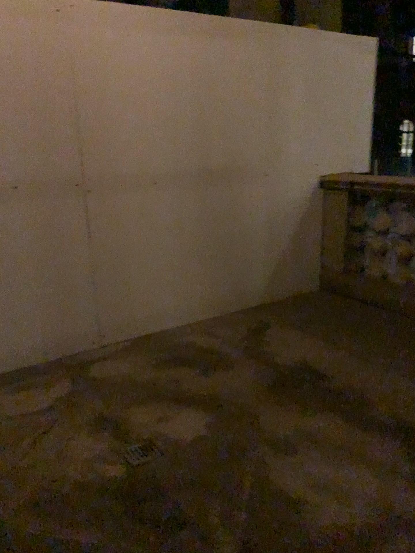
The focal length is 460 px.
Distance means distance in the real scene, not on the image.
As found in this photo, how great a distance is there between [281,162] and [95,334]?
1.91 metres

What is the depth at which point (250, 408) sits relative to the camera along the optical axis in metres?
2.35

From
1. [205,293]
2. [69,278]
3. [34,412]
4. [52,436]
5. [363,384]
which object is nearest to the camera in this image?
[52,436]

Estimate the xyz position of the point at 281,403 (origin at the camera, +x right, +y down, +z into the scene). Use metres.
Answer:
(0.38, 0.68, 2.38)

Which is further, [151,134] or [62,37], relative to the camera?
[151,134]

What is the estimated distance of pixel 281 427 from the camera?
218 cm

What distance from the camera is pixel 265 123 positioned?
3.44 meters

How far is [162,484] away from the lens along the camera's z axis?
6.05 ft

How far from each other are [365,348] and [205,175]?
5.22 feet

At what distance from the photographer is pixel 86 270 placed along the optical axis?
9.71 feet

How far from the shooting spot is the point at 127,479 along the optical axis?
6.12 feet

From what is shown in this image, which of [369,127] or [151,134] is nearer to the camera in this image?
[151,134]

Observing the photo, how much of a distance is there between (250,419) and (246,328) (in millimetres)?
1114

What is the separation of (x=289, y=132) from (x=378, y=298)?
4.87ft

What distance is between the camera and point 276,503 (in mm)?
1731

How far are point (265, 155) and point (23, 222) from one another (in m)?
1.81

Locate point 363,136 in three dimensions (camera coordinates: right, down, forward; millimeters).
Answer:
(1329, -1141, 3936)

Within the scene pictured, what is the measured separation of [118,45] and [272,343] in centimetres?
209

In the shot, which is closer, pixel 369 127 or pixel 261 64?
pixel 261 64

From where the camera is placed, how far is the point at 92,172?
2.85 metres

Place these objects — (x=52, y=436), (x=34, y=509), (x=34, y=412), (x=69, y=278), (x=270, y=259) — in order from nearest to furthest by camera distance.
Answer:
(x=34, y=509) < (x=52, y=436) < (x=34, y=412) < (x=69, y=278) < (x=270, y=259)

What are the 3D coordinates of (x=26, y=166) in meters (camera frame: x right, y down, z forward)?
(-1.04, -0.60, 2.66)

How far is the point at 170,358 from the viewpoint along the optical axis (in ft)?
9.53
